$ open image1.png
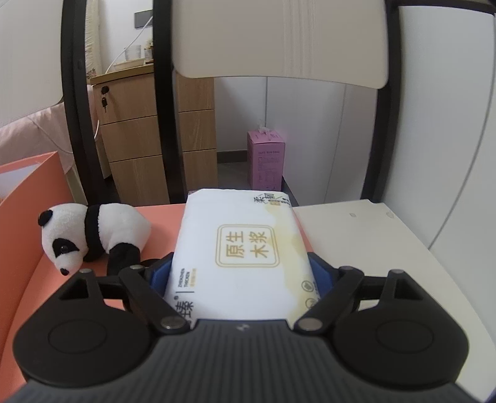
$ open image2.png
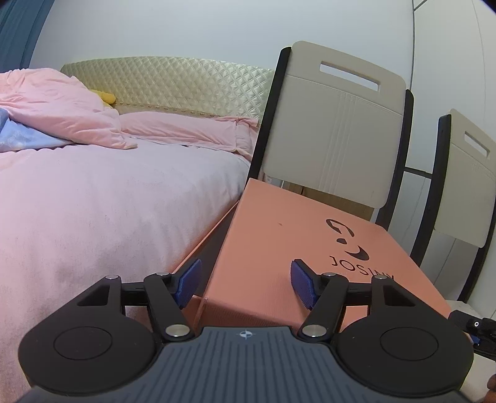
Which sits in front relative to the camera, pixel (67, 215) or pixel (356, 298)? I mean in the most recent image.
Pixel (356, 298)
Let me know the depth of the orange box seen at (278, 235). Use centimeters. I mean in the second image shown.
21.0 cm
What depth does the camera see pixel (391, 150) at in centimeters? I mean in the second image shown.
43.8 cm
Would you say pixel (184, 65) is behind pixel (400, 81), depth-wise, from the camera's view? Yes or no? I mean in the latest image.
Yes
